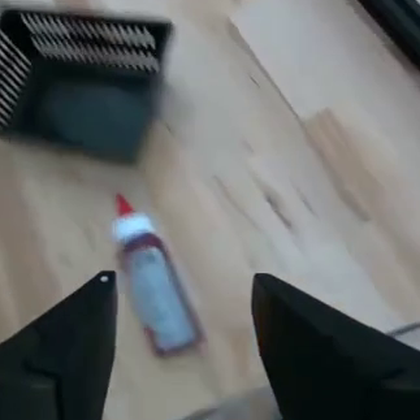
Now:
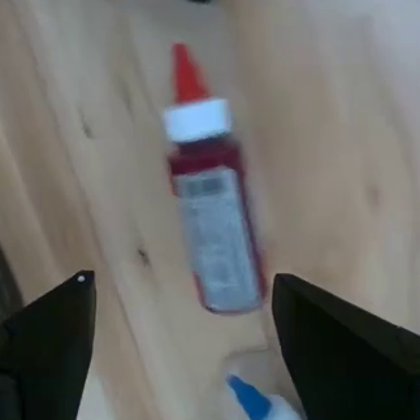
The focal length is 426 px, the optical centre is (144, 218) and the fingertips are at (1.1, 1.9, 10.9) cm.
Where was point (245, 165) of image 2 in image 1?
[168, 253]
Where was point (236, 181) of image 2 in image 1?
[164, 259]
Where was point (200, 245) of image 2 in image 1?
[147, 297]
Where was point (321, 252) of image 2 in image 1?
[234, 309]
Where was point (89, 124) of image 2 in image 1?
[64, 254]
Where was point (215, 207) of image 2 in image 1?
[153, 270]
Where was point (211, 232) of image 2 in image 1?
[153, 287]
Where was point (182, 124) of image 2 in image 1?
[125, 226]
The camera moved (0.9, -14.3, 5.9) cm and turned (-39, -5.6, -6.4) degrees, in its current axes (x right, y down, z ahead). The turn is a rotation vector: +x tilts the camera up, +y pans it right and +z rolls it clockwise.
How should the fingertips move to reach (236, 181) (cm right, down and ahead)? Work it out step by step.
Match in image 1: (164, 259)
Lens distortion: small
Without the rotation = (164, 259) rotated by (39, 5.6, 6.4) degrees = (229, -59)
Shift in y = -59 - 181 = -240 px
Pixels from centre = -59 - 218 = -277 px
Depth = (focal length * move down - pixels from centre * move ahead) / shift = (426 * (-14.3) - (-277) * 5.9) / (-240) = (-6091.8 - (-1634.3)) / (-240) = -4457.5 / (-240) = 18.6 cm
Right of the camera = (x - centre x) * depth / focal length = (236 - 144) * 18.6 / 426 = 4.0 cm
Down from the camera = (y - centre y) * depth / focal length = (181 - 218) * 18.6 / 426 = -1.6 cm
Offset = (right, down, depth) - fingertips = (4.0, -1.6, 18.6) - (1.1, 1.9, 10.9) = (2.9, -3.5, 7.7) cm
If I closed now, would that point be between the fingertips? no
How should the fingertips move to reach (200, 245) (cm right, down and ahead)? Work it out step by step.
Match in image 1: (147, 297)
Lens distortion: small
Without the rotation = (147, 297) rotated by (39, 5.6, 6.4) degrees = (202, -11)
Shift in y = -11 - 245 = -256 px
Pixels from centre = -11 - 218 = -229 px
Depth = (focal length * move down - pixels from centre * move ahead) / shift = (426 * (-14.3) - (-229) * 5.9) / (-256) = (-6091.8 - (-1351.1)) / (-256) = -4740.7 / (-256) = 18.5 cm
Right of the camera = (x - centre x) * depth / focal length = (200 - 144) * 18.5 / 426 = 2.4 cm
Down from the camera = (y - centre y) * depth / focal length = (245 - 218) * 18.5 / 426 = 1.2 cm
Offset = (right, down, depth) - fingertips = (2.4, 1.2, 18.5) - (1.1, 1.9, 10.9) = (1.3, -0.7, 7.6) cm
If I closed now, would that point be between the fingertips? no
